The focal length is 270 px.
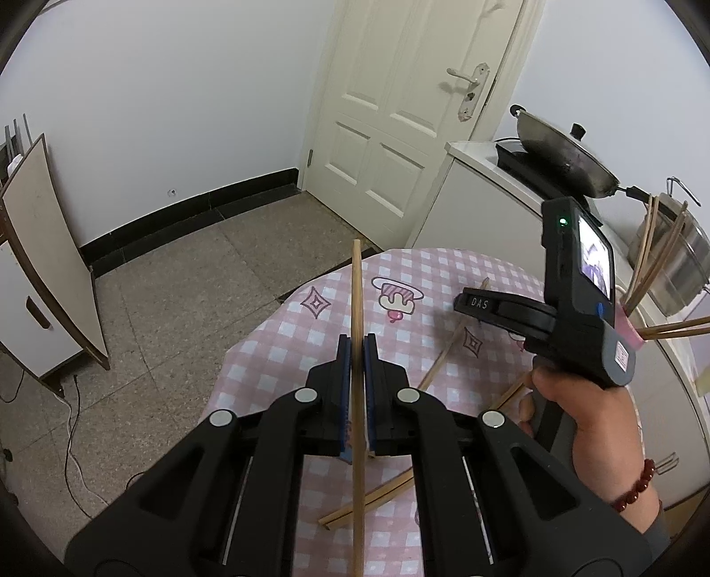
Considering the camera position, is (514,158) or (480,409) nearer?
(480,409)

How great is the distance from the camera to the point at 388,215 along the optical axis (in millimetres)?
1323

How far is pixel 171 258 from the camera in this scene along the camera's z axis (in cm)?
104.3

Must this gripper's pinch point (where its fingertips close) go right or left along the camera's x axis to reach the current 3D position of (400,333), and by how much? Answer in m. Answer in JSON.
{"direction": "right", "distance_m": 0.038}

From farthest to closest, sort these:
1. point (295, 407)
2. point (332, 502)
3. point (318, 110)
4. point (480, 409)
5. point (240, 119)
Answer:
point (318, 110) → point (240, 119) → point (480, 409) → point (332, 502) → point (295, 407)

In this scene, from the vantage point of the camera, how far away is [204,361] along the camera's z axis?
793 mm

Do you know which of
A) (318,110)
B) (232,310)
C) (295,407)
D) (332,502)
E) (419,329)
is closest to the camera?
(295,407)

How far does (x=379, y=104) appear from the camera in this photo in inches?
42.08

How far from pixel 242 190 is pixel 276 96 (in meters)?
0.562

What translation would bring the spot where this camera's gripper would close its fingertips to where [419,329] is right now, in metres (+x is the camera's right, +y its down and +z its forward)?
(0.057, 0.016, 0.111)

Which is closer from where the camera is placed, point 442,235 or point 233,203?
point 442,235

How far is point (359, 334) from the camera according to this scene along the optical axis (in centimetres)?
12.6

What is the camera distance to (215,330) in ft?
2.899

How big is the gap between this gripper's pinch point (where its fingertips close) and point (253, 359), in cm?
9.7

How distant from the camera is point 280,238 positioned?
4.296ft

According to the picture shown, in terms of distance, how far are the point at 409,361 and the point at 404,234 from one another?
1.136 metres

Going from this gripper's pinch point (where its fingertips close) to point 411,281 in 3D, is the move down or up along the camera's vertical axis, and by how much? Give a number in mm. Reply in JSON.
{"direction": "up", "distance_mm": 26}

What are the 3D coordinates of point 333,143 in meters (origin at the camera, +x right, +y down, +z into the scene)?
(-0.125, -0.696, 1.353)

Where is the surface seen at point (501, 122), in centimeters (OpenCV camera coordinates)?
(51.5, -54.0, 77.3)

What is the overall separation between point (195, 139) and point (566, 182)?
4.627 ft

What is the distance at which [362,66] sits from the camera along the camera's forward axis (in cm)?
101.8

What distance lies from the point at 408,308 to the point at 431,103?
3.271ft

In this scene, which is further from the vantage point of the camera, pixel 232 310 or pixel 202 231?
pixel 202 231

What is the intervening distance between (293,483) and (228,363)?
0.156m

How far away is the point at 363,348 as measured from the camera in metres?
0.116

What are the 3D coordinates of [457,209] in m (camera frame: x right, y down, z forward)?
(0.212, -0.135, 0.544)

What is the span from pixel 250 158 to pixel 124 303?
978 mm
